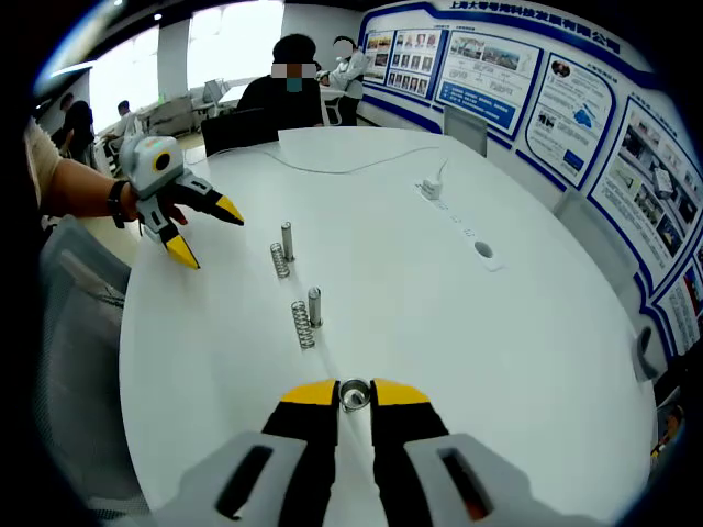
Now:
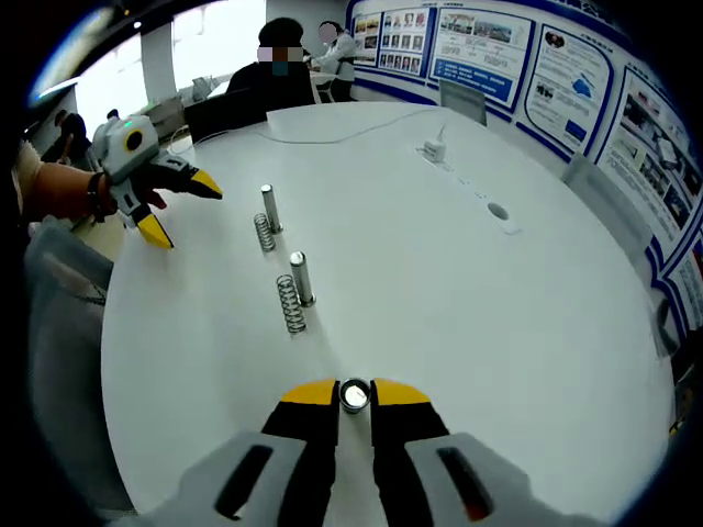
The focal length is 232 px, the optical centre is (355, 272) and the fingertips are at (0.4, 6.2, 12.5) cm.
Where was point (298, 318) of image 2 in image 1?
[308, 337]
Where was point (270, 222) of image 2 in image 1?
[285, 252]
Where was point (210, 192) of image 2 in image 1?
[232, 218]
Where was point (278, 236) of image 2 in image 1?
[291, 264]
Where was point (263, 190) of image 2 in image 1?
[282, 226]
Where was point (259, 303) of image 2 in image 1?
[274, 322]
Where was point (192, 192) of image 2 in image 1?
[215, 215]
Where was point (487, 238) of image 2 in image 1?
[474, 273]
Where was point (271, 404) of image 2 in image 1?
[273, 405]
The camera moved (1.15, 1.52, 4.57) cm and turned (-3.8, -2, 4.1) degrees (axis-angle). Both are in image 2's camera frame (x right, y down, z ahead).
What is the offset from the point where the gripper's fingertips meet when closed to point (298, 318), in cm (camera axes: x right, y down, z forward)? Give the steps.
In image 1: (308, 337)
Lens distortion: small
Corrected for the turn = (308, 337) rotated by (3.8, 2, -4.1) degrees = (321, 323)
Parallax in x = 321 − 298 = 23 px
Pixels from centre = 321 − 355 = -34 px
Depth = (focal length × move right − pixels from centre × move ahead) ÷ parallax = (232 × 1.15 − (-34) × 4.57) ÷ 23 = (266.8 − (-155.38)) ÷ 23 = 422.18 ÷ 23 = 18.4 cm
Right of the camera ≈ -4.6 cm
Down from the camera ≈ 3.8 cm
From the fingertips = (right, down, depth) − fingertips = (-4.6, 3.8, 18.4) − (0.4, 6.2, 12.5) = (-5.0, -2.4, 5.9) cm
Between the fingers? no
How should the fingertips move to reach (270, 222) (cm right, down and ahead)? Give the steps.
In image 1: (285, 252)
Lens distortion: too large to triangulate
Depth ≈ 23.6 cm
Right of the camera ≈ -9.2 cm
Down from the camera ≈ -5.4 cm
From the fingertips = (right, down, depth) − fingertips = (-9.2, -5.4, 23.6) − (0.4, 6.2, 12.5) = (-9.6, -11.6, 11.1) cm
Between the fingers? no
